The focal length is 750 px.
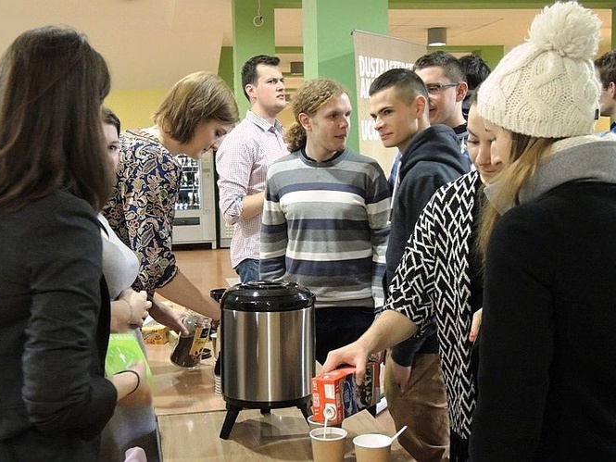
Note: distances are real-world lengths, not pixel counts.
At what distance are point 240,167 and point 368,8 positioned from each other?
162cm

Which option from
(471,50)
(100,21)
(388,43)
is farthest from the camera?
(471,50)

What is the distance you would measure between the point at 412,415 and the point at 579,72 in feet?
5.01

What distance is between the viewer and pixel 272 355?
1.68m

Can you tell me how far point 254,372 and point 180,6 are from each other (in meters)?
6.62

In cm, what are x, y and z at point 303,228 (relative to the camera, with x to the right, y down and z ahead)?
(-2, -1, 283)

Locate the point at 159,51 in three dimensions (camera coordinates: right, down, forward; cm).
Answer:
(-199, -242, 1008)

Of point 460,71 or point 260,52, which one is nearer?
point 460,71

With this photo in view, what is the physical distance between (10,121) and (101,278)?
0.97ft

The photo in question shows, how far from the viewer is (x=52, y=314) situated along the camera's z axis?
1.15 metres

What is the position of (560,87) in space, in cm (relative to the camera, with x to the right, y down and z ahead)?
(40, -23, 120)

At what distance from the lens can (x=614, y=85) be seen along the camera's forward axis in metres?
3.65

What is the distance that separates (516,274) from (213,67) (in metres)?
9.78

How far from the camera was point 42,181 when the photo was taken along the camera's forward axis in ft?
3.98

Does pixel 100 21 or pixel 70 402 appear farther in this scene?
pixel 100 21

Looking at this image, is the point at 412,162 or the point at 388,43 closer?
the point at 412,162

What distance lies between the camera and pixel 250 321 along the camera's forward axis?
5.50 ft

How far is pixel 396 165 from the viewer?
339cm

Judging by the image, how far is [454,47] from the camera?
1206cm

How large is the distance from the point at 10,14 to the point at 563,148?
855cm

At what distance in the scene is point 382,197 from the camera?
2793mm

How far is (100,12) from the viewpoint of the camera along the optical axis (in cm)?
844

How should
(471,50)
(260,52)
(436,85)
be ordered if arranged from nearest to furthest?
(436,85) < (260,52) < (471,50)
